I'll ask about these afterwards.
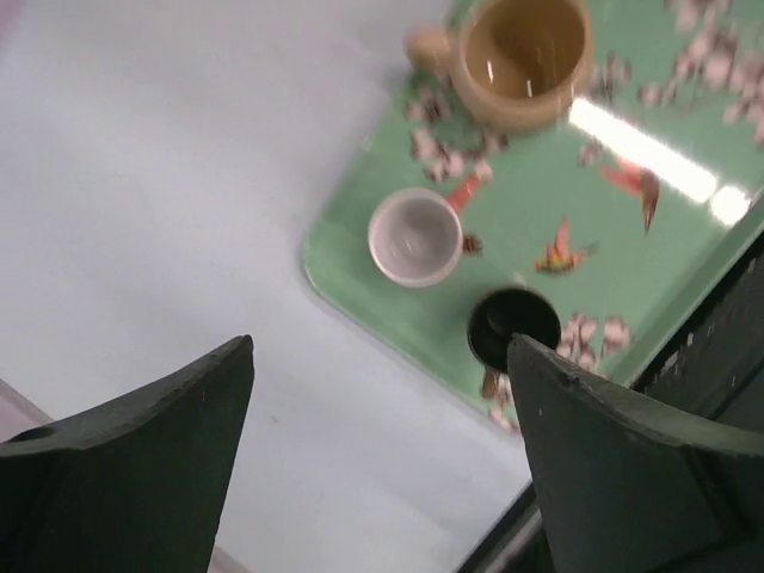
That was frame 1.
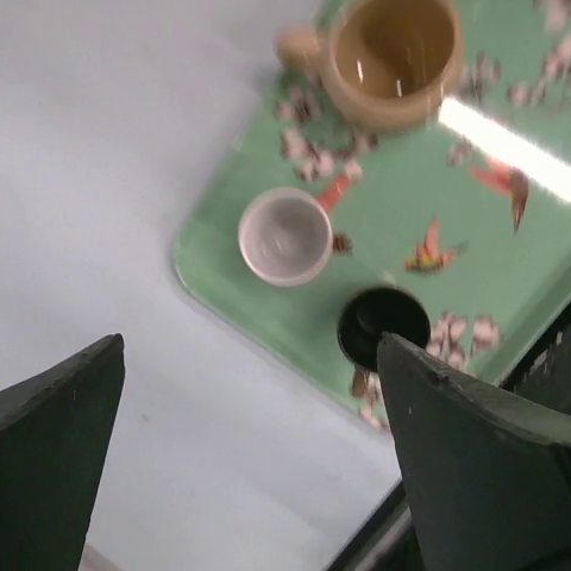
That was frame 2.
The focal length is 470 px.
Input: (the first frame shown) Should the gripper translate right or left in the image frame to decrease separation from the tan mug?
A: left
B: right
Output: B: right
